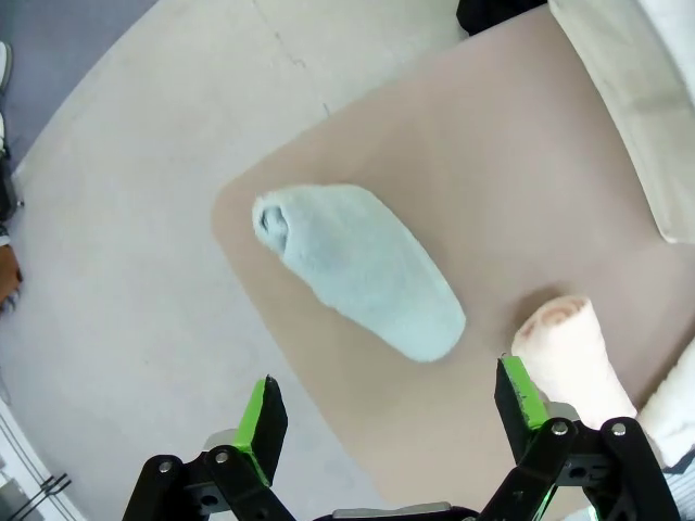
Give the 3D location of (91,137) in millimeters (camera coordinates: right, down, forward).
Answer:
(-982, -522, 1290)

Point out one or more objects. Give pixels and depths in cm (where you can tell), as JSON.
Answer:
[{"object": "pink roll", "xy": [565, 347], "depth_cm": 28.9}, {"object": "pale teal cone towel", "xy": [358, 267]}]

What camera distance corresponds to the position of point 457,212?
36.0cm

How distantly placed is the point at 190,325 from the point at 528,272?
1320mm

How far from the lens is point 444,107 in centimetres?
33.9

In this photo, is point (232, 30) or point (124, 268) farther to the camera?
point (124, 268)

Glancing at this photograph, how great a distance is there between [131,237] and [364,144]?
4.262 feet

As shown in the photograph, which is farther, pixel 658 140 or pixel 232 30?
pixel 232 30

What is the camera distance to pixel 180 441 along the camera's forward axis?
159.6cm

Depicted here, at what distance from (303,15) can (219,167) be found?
0.587m

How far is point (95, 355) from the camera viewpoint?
5.017ft

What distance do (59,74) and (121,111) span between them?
473 mm

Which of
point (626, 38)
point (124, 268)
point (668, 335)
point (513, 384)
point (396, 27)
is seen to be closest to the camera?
point (513, 384)

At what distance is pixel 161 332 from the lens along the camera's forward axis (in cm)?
145.7

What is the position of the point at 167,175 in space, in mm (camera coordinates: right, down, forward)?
(-607, -331, 1279)

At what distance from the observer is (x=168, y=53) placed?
3.859 ft

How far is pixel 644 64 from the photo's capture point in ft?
0.990

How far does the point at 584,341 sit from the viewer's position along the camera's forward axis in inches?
11.19
